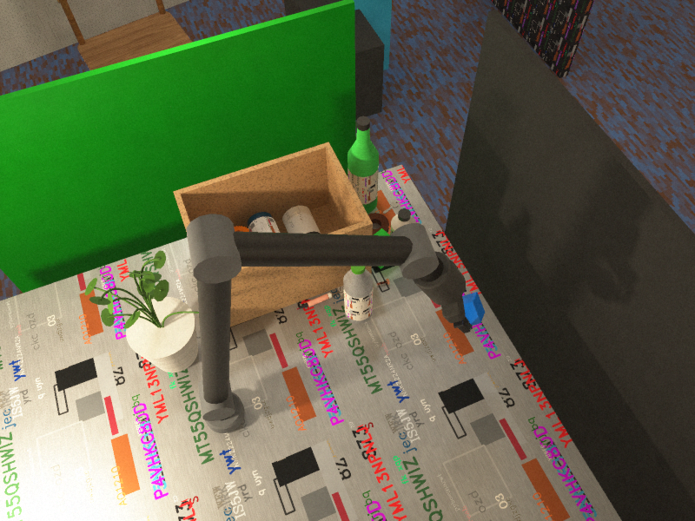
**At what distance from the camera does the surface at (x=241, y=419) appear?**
4.4 ft

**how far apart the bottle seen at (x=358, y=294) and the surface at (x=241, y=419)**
1.2 ft

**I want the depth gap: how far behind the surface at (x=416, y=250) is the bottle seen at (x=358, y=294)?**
1.1 ft

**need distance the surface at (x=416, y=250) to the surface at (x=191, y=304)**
2.3 ft

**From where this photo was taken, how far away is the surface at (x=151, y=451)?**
4.3 ft

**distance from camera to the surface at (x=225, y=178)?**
4.7 ft

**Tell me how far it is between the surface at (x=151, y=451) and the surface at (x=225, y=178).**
2.0 ft

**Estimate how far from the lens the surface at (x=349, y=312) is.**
4.7 ft

